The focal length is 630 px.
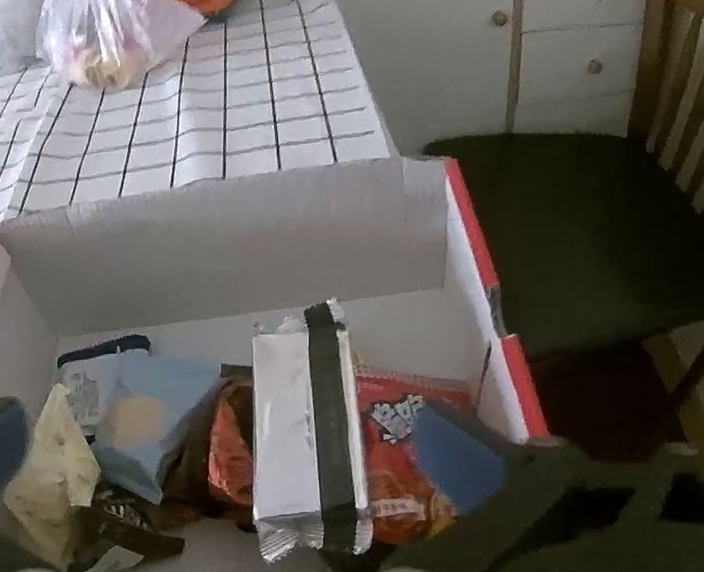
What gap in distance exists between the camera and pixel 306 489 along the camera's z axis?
24.5 cm

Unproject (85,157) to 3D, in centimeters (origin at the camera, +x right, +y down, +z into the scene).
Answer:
(-25.1, -12.3, 54.9)

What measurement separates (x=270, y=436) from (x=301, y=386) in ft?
0.094

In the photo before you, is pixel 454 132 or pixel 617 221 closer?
pixel 617 221

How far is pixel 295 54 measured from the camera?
0.639 metres

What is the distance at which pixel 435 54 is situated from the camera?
0.893 meters

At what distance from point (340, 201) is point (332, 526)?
0.183 metres

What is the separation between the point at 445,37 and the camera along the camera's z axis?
2.874 ft

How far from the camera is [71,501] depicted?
26.7cm

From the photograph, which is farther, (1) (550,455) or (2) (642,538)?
(1) (550,455)

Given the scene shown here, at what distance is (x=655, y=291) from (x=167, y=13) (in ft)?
2.318

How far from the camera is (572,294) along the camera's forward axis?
0.804 meters

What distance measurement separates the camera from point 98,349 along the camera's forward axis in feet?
1.235

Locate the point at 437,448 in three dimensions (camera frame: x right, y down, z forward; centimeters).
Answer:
(1.7, 3.1, 11.9)

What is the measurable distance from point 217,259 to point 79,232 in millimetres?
85

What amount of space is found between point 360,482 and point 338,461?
1.4 centimetres

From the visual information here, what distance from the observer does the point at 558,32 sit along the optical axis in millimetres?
895

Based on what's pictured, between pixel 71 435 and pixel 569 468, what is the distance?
10.49 inches

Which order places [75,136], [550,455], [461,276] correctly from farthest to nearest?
[75,136] > [461,276] > [550,455]

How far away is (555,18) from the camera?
0.875m

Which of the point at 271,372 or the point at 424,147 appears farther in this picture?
the point at 424,147

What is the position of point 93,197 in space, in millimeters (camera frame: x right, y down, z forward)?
(-223, -77, 509)

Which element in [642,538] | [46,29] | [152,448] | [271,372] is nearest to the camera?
[642,538]
